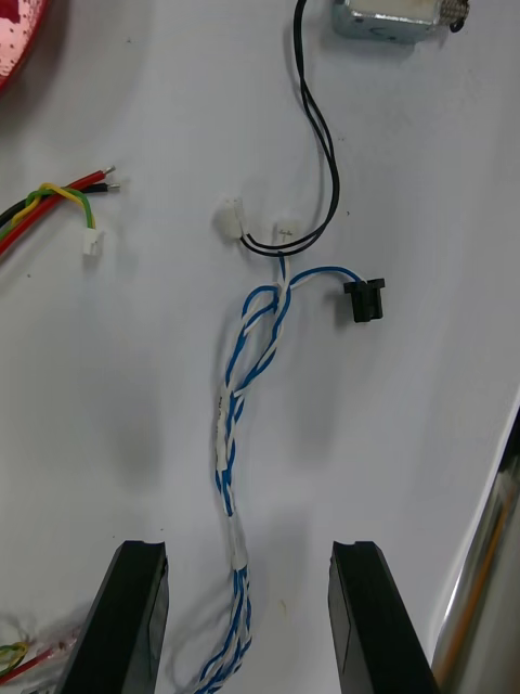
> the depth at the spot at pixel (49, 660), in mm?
133 mm
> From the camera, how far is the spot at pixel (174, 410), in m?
0.116 m
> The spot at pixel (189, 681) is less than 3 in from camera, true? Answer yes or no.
no
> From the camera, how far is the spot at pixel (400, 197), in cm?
10.8 cm
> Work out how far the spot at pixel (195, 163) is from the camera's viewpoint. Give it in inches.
3.9 in
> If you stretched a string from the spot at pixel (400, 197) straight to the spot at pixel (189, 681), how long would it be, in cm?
16.5 cm
